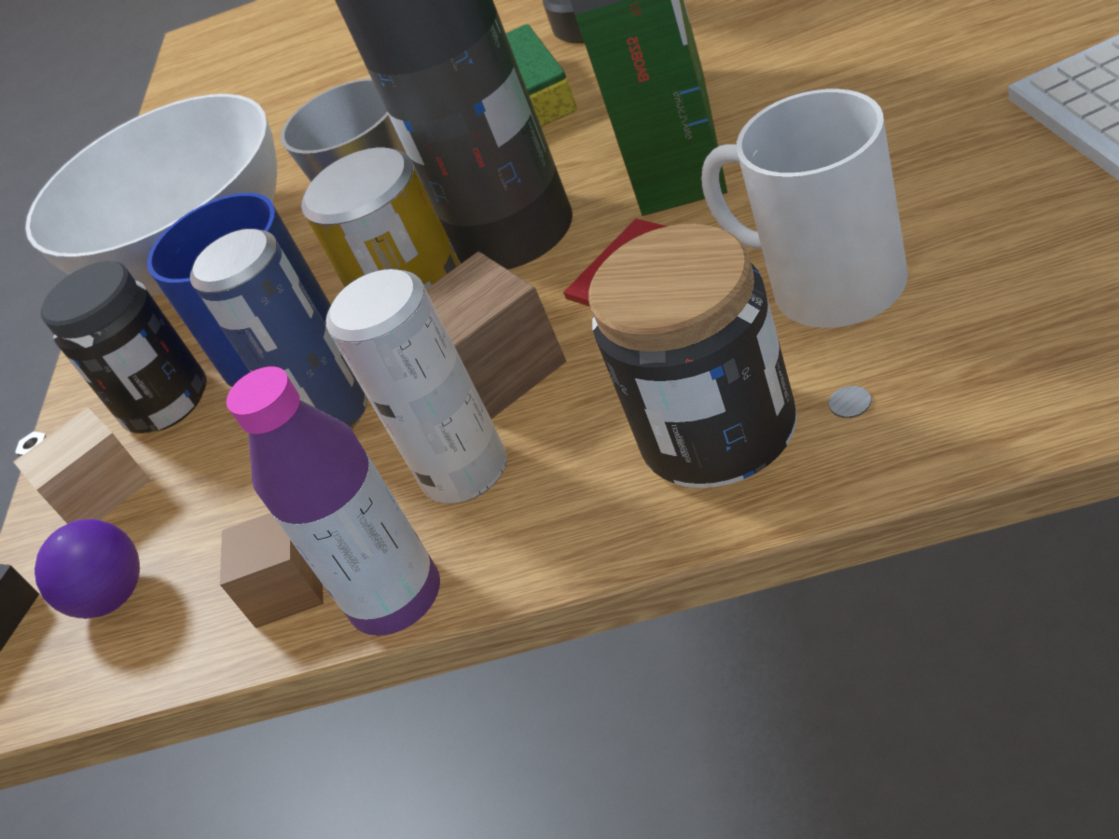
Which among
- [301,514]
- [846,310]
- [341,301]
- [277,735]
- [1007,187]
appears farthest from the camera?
[277,735]

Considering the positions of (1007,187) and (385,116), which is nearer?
(1007,187)

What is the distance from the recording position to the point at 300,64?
3.860ft

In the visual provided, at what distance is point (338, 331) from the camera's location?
24.39 inches

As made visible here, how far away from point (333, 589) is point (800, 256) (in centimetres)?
30.3

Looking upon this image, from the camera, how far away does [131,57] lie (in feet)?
10.369

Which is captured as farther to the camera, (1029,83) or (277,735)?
(277,735)

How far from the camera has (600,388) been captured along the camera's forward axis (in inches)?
28.78

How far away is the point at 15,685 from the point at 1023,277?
0.610 metres

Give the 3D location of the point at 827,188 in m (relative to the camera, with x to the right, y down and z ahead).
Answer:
(0.137, -0.118, 0.639)

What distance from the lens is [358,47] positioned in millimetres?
752

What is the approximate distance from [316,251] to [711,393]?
439mm

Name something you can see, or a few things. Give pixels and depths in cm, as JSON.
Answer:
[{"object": "can", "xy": [378, 218], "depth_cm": 74.5}]

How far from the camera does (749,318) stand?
588mm

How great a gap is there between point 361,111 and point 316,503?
1.388 ft

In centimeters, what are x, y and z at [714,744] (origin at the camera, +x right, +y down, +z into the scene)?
(16.2, 34.0, 130.6)

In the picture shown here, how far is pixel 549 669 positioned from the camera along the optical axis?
1.439 metres

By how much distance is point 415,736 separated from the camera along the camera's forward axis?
1.432m
